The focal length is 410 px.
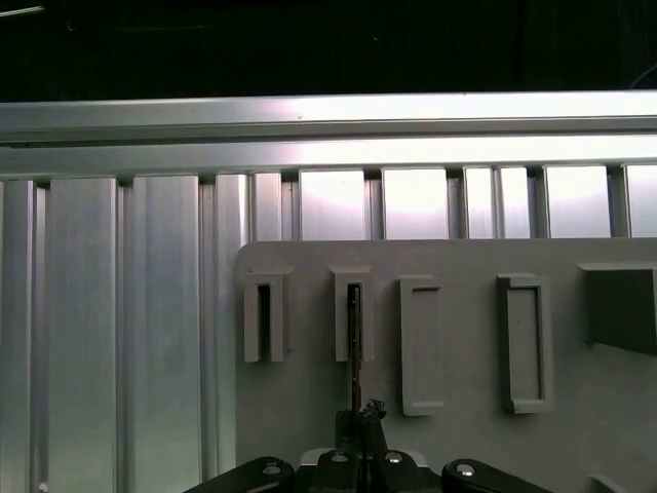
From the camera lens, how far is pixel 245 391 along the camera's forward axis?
183mm

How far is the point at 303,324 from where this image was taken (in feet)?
0.603

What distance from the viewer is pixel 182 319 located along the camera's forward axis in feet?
0.617

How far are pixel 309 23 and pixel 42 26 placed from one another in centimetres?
63.3

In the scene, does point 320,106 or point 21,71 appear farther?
point 21,71

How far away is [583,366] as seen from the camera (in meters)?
0.185

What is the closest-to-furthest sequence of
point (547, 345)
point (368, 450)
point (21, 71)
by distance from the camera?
point (368, 450)
point (547, 345)
point (21, 71)

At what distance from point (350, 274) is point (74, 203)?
0.444 feet

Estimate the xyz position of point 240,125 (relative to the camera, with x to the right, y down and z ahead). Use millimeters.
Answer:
(-41, -60, 192)

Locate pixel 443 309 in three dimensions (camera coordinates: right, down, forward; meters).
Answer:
(0.053, 0.026, 0.184)

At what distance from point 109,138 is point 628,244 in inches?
9.87

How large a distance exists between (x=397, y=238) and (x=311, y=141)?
6.2 cm

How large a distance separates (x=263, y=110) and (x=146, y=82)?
92.1cm

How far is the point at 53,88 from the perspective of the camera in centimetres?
94.5

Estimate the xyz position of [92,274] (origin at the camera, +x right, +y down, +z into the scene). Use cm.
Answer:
(-11.0, 1.1, 18.9)

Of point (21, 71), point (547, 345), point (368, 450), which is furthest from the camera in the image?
point (21, 71)

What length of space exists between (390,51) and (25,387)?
1.009 metres

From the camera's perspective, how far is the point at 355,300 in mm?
167

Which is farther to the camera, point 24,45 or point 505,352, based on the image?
point 24,45

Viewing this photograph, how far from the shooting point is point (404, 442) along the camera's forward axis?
0.182 metres

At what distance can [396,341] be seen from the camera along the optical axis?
183 mm

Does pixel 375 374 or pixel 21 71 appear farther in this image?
pixel 21 71

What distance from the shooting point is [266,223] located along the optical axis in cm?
19.2
